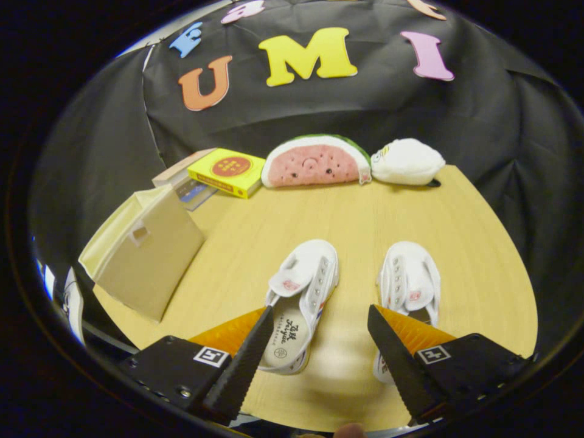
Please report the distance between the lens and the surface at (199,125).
77.3 centimeters

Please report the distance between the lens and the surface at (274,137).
74.0 centimeters

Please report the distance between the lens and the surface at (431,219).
32.5 centimeters

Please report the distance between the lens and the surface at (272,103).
64.6 centimeters

